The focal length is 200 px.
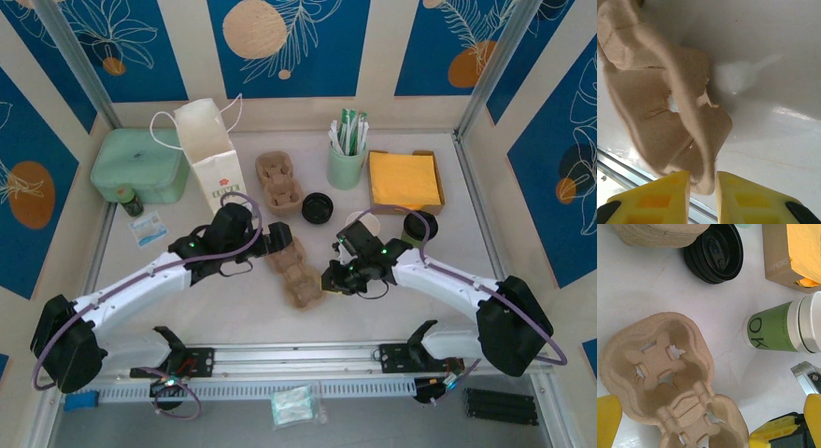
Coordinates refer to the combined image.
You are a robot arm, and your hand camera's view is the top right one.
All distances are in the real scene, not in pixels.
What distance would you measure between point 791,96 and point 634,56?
0.308ft

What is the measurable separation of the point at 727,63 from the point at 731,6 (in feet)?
0.111

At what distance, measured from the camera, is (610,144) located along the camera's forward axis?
0.277 m

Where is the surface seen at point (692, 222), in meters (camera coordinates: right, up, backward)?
(-0.020, -0.136, -0.237)

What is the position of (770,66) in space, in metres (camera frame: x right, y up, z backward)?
(0.036, 0.027, -0.117)

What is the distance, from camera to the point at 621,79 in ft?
0.462

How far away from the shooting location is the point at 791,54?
109 millimetres

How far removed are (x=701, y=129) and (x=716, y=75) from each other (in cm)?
6.2

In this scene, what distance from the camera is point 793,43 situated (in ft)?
0.349

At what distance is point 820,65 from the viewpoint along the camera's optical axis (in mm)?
104

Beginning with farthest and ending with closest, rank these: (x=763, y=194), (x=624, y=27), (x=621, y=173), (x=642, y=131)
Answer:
(x=621, y=173) > (x=642, y=131) > (x=624, y=27) > (x=763, y=194)

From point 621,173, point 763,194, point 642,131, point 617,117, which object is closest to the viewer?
point 763,194

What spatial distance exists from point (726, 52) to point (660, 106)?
0.219ft

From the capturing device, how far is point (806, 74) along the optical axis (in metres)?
0.109

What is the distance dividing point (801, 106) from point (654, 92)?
4.11 inches

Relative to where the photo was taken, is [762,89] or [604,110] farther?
[604,110]

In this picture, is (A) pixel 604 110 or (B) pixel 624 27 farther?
(A) pixel 604 110

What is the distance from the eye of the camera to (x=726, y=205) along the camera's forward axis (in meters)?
0.065

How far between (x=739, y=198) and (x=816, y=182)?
0.085 metres

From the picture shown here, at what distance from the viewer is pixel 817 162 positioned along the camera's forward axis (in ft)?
0.410

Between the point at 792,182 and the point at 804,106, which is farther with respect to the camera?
the point at 792,182

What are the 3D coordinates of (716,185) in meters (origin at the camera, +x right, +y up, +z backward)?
(0.003, -0.035, -0.093)

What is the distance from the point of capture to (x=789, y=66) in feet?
0.367
